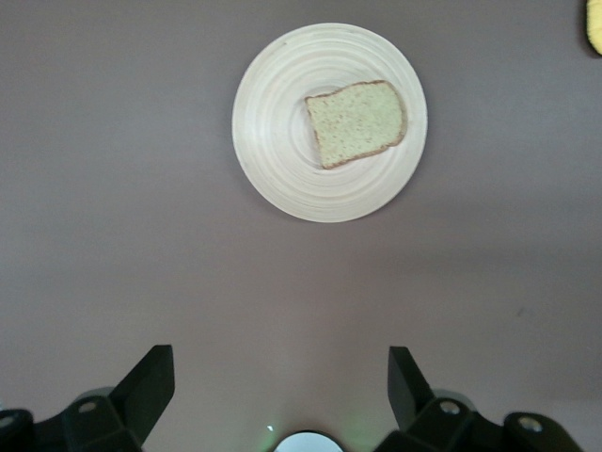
Confirm or deny: the plate at 318,58 is wider than 70 cm.
A) Yes
B) No
Answer:
B
What's the distance to the plate at 318,58 from the camera position?
A) 56.8 cm
B) 123.0 cm
Answer:
A
